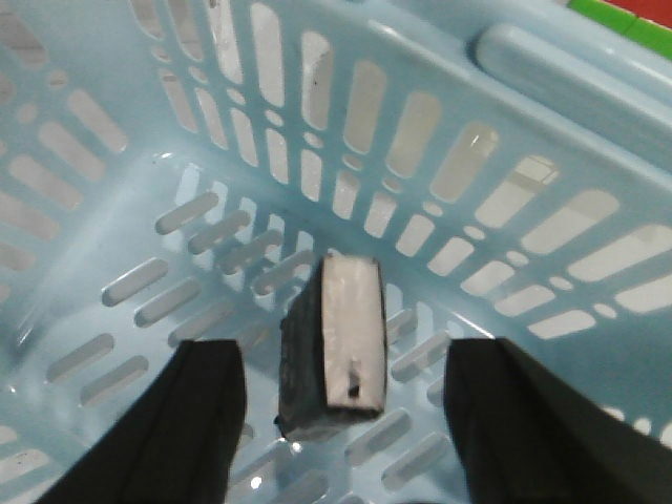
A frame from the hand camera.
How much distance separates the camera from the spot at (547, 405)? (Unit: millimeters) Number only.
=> 86
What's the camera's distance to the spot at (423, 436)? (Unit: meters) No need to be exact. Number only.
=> 0.27
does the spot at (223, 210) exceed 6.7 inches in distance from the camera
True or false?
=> True
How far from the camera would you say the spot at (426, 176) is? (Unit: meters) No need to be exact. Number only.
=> 0.19
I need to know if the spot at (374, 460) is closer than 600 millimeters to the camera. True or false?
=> True
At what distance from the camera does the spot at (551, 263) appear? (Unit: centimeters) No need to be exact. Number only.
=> 20
